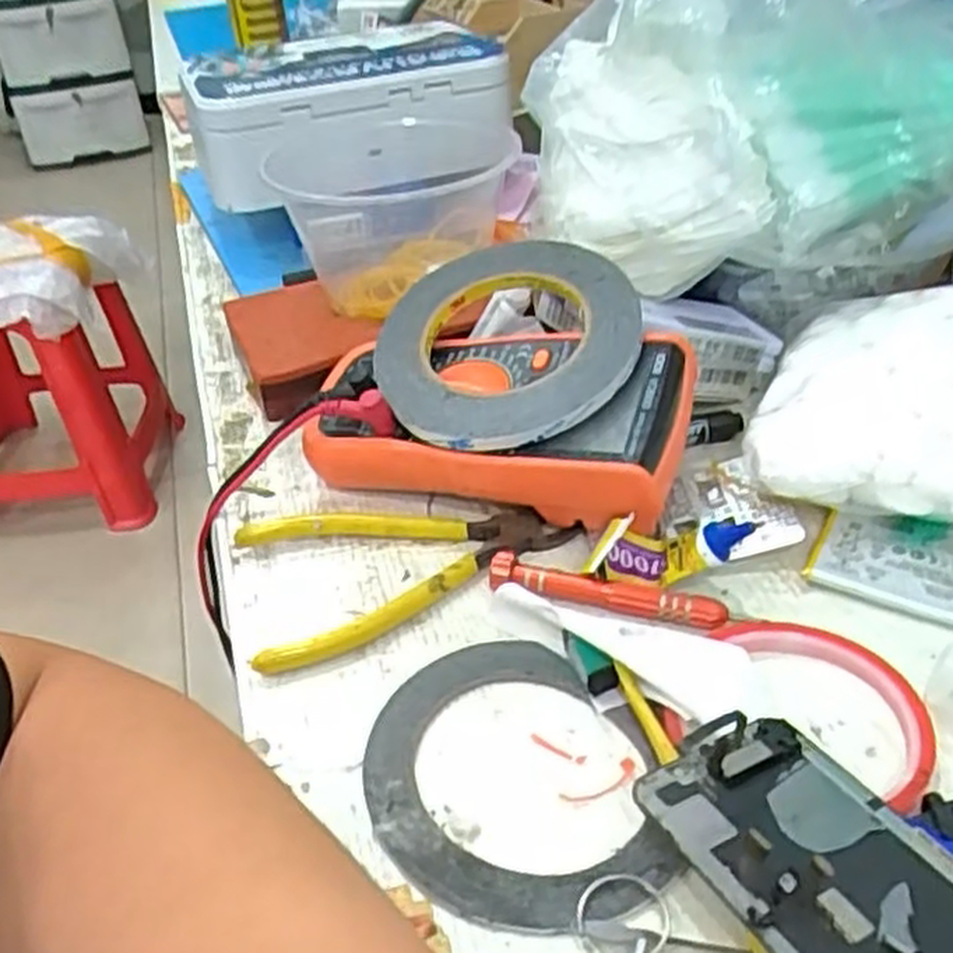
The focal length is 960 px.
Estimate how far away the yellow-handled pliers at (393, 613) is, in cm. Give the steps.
Edges: (251, 665), (579, 527)
True span across the line of sight: about 15.8 cm
Span in the image = sqrt((579 - 251)^2 + (665 - 527)^2) = 356 px
Depth = focal length * true span / span in the image = 960 * 15.8 / 356 = 42.6 cm
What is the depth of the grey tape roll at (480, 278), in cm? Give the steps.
Edges: (374, 348), (641, 348)
True span across the line of sight: about 12.6 cm
Span in the image = 641 - 374 = 267 px
Depth = focal length * true span / span in the image = 960 * 12.6 / 267 = 45.3 cm
